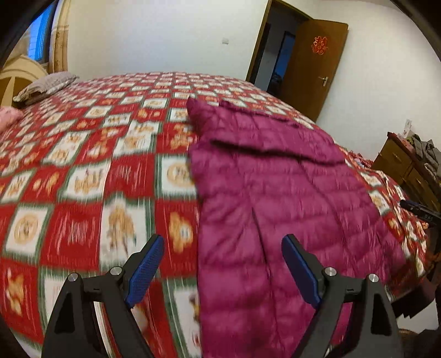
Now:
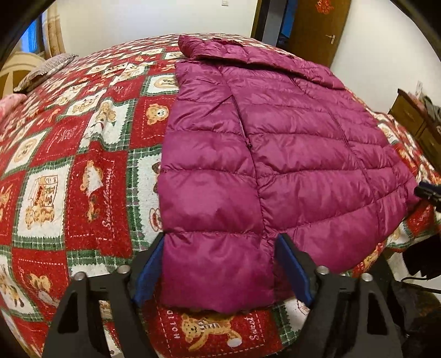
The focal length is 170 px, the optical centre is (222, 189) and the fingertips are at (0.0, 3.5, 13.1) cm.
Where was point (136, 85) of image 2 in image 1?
[147, 172]
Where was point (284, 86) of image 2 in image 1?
[295, 183]
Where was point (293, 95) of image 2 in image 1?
[303, 195]
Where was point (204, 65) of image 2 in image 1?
[219, 153]
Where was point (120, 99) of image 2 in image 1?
[132, 194]
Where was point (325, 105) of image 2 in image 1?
[329, 197]
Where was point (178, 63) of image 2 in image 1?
[190, 141]
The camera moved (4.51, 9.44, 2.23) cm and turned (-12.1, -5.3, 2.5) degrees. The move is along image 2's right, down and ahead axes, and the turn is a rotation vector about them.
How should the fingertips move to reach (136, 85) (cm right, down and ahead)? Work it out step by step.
Match in image 1: (147, 172)
Lens distortion: too large to triangulate
Depth ≈ 20.5 cm
Right of the camera ≈ -13.5 cm
Down from the camera ≈ -16.4 cm
From the fingertips = (right, down, depth) - fingertips = (-13.5, -16.4, 20.5) - (0.0, 3.5, 13.1) = (-13.5, -19.9, 7.4) cm
Is that point where the fingertips would close? no
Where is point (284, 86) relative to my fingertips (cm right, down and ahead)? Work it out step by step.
Match in image 1: (295, 183)
Lens distortion: too large to triangulate
Depth ≈ 22.3 cm
Right of the camera ≈ 10.0 cm
Down from the camera ≈ -16.5 cm
From the fingertips = (right, down, depth) - fingertips = (10.0, -16.5, 22.3) - (0.0, 3.5, 13.1) = (10.0, -20.0, 9.2) cm
Is that point where the fingertips would close? no
